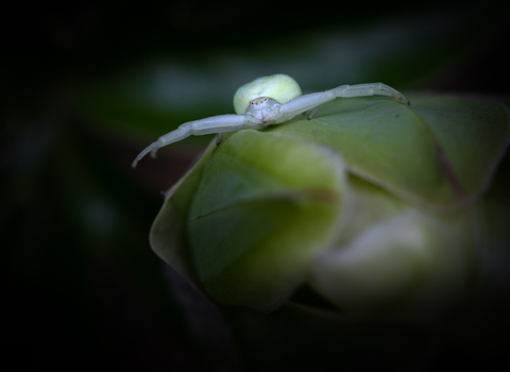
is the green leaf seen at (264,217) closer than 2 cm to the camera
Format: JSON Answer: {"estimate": false}
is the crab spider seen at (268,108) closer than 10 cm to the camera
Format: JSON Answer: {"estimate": true}
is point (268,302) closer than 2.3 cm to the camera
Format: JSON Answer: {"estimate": false}
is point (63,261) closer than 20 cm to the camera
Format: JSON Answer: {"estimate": true}
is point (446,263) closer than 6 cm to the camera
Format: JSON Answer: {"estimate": true}
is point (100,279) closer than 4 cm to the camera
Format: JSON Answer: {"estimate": false}
